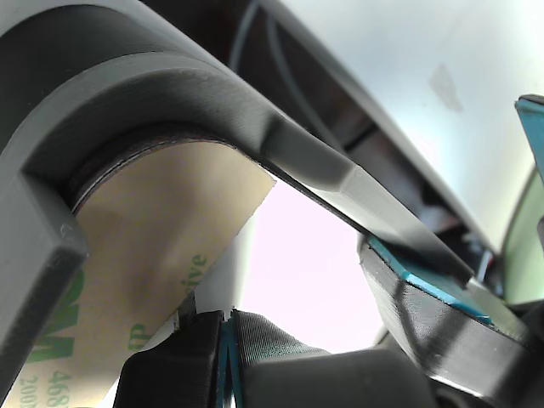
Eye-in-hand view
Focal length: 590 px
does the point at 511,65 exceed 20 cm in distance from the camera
Yes
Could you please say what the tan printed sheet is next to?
A curved grey part
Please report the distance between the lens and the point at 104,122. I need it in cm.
Somewhere near 9.5 cm.
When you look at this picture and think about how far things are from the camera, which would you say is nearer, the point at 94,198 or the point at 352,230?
The point at 94,198, I think.
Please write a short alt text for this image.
A close-up wrist-camera view of dark gripper parts near a curved grey piece and a tan sheet with printed text.
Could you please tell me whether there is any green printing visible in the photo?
Yes, there is.
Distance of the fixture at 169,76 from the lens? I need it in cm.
About 9.9 cm from the camera.
